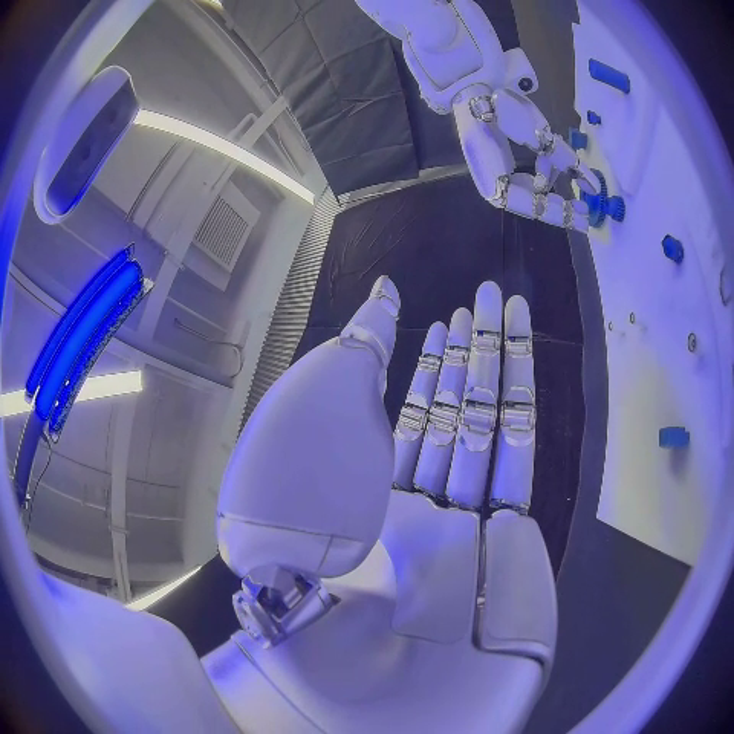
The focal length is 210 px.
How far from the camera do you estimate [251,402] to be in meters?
1.502

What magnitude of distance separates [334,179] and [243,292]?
121.7 centimetres

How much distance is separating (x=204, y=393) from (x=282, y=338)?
0.948 metres

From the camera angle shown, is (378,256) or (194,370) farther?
(194,370)

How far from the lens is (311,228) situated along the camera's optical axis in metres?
1.701

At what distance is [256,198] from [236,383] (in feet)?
5.198

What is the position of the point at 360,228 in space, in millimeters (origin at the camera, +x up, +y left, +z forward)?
(708, 61, 1194)

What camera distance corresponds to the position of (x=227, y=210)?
1.551 metres

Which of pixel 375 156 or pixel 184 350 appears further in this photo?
pixel 184 350

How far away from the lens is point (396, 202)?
1066mm

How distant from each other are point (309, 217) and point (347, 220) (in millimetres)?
826

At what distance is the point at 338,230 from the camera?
1.329m

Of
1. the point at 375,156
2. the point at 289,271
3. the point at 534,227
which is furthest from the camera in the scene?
the point at 289,271

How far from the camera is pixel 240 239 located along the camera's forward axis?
5.705ft

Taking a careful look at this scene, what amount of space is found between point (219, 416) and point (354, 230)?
1.706 metres

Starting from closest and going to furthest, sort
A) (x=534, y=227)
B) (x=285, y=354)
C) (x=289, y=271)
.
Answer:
(x=534, y=227) → (x=285, y=354) → (x=289, y=271)

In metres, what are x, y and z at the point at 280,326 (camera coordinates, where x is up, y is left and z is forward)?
(0.272, 0.699, 1.532)

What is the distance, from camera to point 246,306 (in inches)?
68.66

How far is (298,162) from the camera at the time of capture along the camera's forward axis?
2003 mm

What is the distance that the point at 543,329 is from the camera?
53.6cm

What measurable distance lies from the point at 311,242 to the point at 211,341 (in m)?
1.212

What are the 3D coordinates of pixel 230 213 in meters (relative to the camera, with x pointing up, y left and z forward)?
(1.254, 1.397, 1.588)

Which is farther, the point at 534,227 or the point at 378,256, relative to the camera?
the point at 378,256
